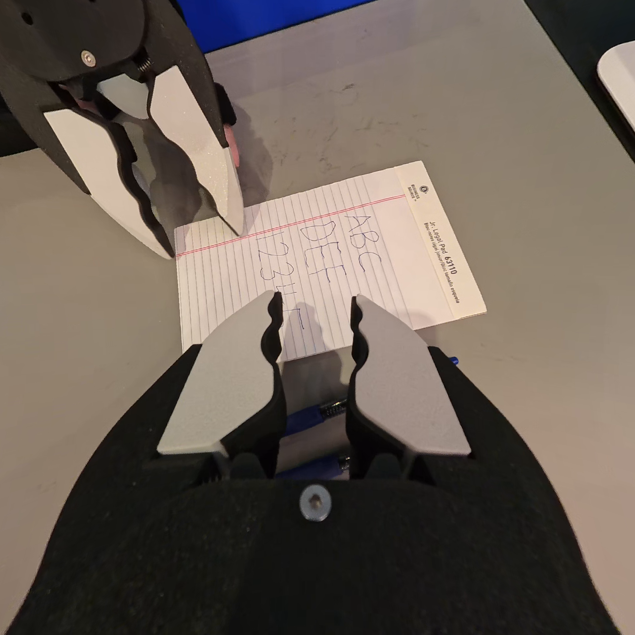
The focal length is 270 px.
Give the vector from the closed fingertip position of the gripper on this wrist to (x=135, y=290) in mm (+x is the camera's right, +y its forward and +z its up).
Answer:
(-141, 65, 11)

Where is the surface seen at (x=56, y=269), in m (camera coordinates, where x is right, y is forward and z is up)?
(-0.218, 0.223, 0.040)

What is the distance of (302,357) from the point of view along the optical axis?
0.178 meters

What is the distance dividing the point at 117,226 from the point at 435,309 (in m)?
0.265

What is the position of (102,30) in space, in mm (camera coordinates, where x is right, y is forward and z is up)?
(-100, 124, 134)

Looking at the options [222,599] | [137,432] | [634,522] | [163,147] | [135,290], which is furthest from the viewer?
[163,147]

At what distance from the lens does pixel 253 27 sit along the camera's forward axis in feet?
0.872

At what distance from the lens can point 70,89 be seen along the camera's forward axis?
135 millimetres

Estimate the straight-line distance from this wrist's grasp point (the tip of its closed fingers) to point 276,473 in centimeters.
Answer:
10.9

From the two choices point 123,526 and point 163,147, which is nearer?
point 123,526

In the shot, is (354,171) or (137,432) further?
(354,171)

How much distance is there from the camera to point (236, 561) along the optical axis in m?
0.041

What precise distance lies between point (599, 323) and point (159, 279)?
0.988ft

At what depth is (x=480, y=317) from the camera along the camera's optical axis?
0.566 feet

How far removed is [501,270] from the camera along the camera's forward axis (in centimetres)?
17.9

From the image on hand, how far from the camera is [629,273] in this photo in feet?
0.554

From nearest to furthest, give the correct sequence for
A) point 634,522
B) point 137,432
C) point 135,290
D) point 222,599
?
point 222,599 → point 137,432 → point 634,522 → point 135,290

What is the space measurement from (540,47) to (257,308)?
333 millimetres

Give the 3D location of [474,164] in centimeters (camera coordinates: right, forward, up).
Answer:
(12.0, 20.3, 11.7)

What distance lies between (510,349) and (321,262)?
0.440 feet

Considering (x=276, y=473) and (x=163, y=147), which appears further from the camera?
(x=163, y=147)

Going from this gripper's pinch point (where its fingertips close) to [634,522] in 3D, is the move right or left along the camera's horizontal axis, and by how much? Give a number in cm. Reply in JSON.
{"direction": "right", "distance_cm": 16.2}

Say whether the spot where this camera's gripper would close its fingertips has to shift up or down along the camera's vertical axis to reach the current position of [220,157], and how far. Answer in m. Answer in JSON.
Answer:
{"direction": "up", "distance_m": 0.087}

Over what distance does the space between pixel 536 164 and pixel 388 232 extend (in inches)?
4.75

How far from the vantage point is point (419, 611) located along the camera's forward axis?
38mm

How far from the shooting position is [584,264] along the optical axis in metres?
0.174
